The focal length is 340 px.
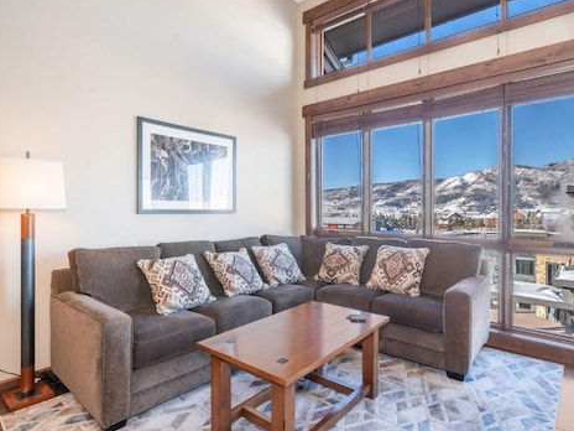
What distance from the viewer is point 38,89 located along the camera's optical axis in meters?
2.35

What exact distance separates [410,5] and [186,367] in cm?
415

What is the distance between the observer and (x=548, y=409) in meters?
2.12

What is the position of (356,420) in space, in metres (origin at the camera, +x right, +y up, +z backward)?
(0.39, -1.15, -1.97)

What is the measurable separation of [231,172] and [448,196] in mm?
2272

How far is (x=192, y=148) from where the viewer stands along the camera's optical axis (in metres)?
3.31

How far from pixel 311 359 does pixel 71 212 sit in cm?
205

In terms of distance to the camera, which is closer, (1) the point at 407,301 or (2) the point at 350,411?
(2) the point at 350,411

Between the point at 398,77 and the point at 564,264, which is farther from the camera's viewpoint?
the point at 398,77

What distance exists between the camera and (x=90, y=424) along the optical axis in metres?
1.90

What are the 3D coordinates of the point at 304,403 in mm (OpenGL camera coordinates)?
(108, -1146, -2125)

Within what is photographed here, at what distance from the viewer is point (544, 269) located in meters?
3.05

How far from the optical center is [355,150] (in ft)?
14.0

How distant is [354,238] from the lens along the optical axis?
3.83 m

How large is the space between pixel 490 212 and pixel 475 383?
5.27 ft

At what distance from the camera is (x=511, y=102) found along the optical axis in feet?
10.3

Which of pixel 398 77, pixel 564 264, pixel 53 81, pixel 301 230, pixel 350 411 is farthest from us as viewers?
pixel 301 230

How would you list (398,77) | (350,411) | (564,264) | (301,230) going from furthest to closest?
(301,230) → (398,77) → (564,264) → (350,411)

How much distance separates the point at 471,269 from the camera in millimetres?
2942

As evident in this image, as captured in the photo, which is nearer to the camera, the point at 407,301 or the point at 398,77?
the point at 407,301

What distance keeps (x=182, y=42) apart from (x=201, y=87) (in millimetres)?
425

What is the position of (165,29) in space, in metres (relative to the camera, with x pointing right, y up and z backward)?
(-1.12, 1.71, -3.09)

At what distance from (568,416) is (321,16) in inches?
181
